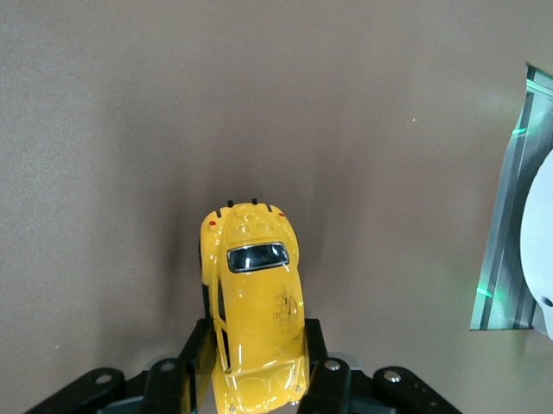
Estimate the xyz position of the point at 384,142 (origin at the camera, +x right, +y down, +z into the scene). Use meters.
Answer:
(0.060, -0.039, 0.191)

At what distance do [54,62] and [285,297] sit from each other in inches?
5.19

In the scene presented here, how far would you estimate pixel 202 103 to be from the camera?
152 millimetres

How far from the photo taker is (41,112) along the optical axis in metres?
0.130

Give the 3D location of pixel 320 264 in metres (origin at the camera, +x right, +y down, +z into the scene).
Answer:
(0.022, 0.029, 0.184)

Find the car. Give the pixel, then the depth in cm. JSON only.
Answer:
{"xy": [253, 276], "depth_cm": 13.9}

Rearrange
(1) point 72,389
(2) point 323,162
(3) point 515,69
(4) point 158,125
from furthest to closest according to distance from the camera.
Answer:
1. (3) point 515,69
2. (2) point 323,162
3. (4) point 158,125
4. (1) point 72,389

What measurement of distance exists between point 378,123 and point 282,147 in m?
0.060

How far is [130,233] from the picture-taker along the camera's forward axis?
0.147m

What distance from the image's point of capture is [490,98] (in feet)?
0.719

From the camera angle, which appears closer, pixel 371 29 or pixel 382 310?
pixel 371 29

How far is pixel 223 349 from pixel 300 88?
12.8cm

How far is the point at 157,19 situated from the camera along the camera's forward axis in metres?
0.142

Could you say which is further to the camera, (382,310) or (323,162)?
(382,310)

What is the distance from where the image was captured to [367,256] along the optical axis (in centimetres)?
19.5

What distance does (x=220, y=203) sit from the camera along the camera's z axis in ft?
0.526

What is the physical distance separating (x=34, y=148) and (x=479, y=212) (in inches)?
9.95

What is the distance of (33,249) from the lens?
0.134 meters
